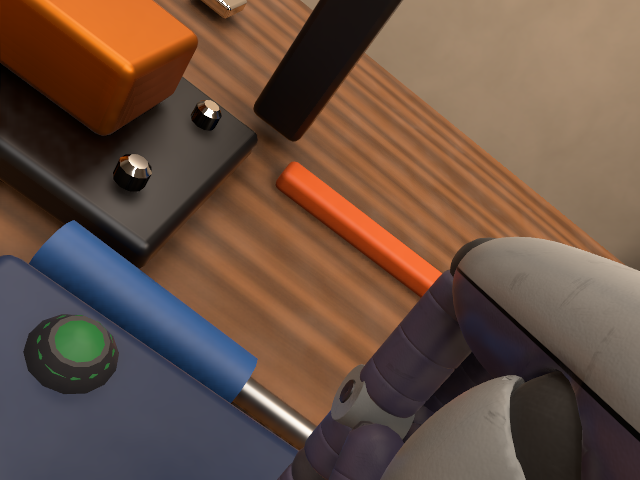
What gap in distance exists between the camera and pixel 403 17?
2.35m

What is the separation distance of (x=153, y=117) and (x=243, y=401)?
8.23 inches

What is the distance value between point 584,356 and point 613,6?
97.96 inches

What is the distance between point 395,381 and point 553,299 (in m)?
0.06

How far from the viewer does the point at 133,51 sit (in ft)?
1.03

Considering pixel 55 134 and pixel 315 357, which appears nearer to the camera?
pixel 55 134

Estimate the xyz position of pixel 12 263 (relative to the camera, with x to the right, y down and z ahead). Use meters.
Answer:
(-0.123, 0.009, 0.219)

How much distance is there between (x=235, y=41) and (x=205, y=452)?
0.48 metres

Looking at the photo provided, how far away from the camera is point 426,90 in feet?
8.14

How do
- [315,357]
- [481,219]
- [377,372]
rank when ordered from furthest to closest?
1. [481,219]
2. [315,357]
3. [377,372]

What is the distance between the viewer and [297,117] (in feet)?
1.51

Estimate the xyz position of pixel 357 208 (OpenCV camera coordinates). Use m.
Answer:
(0.033, -0.027, 0.477)

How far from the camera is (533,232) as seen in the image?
2.376 ft

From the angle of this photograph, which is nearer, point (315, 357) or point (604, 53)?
point (315, 357)

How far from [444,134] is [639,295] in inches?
28.16

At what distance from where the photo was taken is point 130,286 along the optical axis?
27.3 cm

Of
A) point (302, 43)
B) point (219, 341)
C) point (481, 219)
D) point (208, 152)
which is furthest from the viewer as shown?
point (481, 219)

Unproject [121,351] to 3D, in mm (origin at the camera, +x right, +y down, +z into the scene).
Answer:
(-80, 45, 222)

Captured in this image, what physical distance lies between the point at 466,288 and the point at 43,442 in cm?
15.4

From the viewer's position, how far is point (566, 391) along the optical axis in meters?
0.08

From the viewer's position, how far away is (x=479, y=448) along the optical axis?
0.08 metres

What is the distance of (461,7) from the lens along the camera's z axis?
226.2 centimetres
